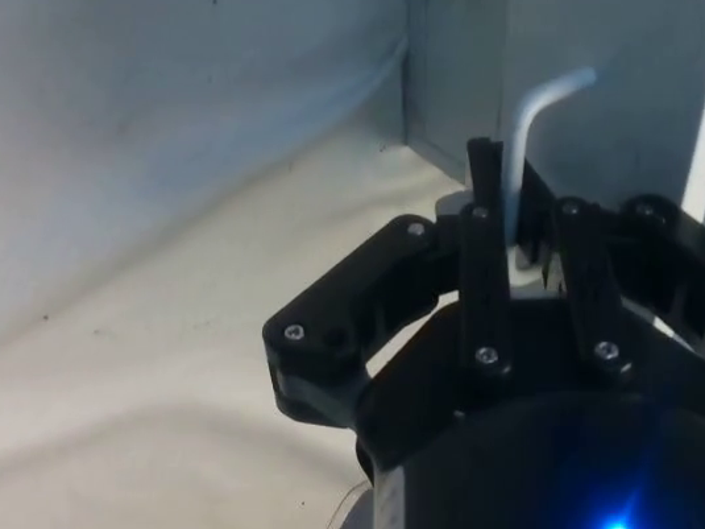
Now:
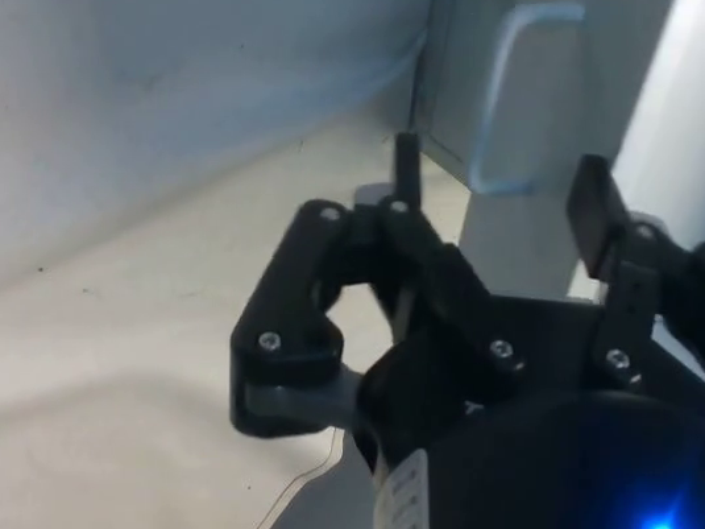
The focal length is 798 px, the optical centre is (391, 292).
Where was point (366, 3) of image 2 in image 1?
[335, 15]
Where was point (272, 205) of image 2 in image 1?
[272, 227]
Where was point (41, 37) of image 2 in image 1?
[3, 98]
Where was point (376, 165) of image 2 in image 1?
[375, 174]
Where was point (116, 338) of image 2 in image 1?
[136, 373]
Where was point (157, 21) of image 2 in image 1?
[117, 66]
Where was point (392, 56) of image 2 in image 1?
[373, 64]
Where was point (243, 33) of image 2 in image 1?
[209, 65]
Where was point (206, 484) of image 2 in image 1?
[256, 504]
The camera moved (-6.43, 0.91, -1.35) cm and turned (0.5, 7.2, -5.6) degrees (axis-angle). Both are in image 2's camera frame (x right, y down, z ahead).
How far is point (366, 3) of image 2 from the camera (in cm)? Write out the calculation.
Match in image 1: (335, 15)
Lens distortion: small
With the camera's turn undone = (335, 15) rotated by (-0.5, -7.2, 5.6) degrees = (261, 10)
Disparity in x = 261 - 366 = -105 px
Pixels from centre = 261 - 391 = -130 px
Depth = (focal length * move right - pixels from centre * move ahead) / disparity = (798 * (-6.43) - (-130) * (-1.35)) / (-105) = (-5131.14 - 175.5) / (-105) = -5306.64 / (-105) = 50.5 cm
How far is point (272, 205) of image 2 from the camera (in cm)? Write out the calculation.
Match in image 1: (272, 227)
Lens distortion: small
With the camera's turn undone = (272, 227) rotated by (-0.5, -7.2, 5.6) degrees = (174, 216)
Disparity in x = 174 - 272 = -98 px
Pixels from centre = 174 - 391 = -217 px
Depth = (focal length * move right - pixels from centre * move ahead) / disparity = (798 * (-6.43) - (-217) * (-1.35)) / (-98) = (-5131.14 - 292.95) / (-98) = -5424.09 / (-98) = 55.3 cm
